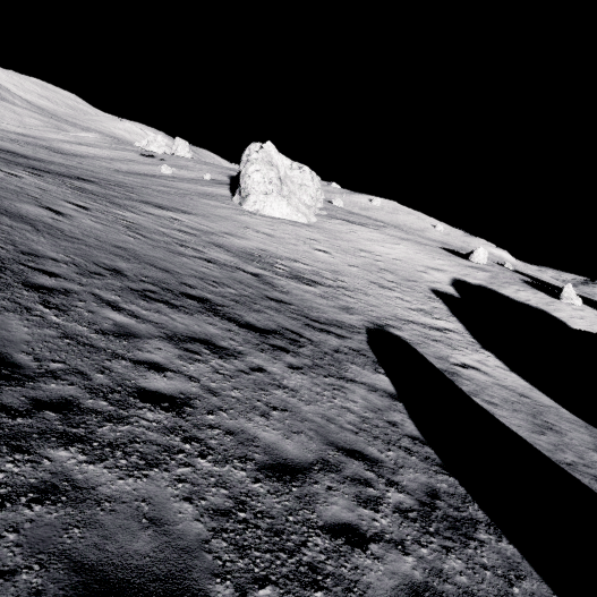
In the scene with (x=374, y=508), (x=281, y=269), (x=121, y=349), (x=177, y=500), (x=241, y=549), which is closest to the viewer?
(x=241, y=549)

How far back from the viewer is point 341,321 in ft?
51.3

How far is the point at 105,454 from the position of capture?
417 centimetres

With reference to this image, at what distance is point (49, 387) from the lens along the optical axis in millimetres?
4826

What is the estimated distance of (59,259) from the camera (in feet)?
31.2

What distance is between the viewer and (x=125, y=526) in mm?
3458

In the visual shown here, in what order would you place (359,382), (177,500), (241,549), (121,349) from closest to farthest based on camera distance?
1. (241,549)
2. (177,500)
3. (121,349)
4. (359,382)

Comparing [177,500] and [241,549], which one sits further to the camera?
[177,500]

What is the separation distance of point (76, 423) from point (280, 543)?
8.99ft

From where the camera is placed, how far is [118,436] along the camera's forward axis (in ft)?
14.8

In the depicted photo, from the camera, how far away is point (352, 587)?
153 inches

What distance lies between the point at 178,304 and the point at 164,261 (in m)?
4.30

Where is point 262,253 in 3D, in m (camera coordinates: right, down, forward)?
(-2.20, -2.81, 22.19)

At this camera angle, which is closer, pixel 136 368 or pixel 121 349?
pixel 136 368

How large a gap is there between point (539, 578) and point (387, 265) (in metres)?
26.8

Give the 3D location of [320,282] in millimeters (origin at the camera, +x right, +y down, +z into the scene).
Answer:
(1246, -931, 20612)

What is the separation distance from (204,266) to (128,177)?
3316cm

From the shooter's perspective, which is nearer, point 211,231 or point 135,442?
point 135,442

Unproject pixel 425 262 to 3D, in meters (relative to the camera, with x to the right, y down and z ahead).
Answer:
(12.18, -3.51, 34.32)

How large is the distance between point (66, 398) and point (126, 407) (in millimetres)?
731

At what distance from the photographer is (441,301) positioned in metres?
26.1

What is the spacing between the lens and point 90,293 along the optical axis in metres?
8.31

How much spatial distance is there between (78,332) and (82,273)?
3374 millimetres
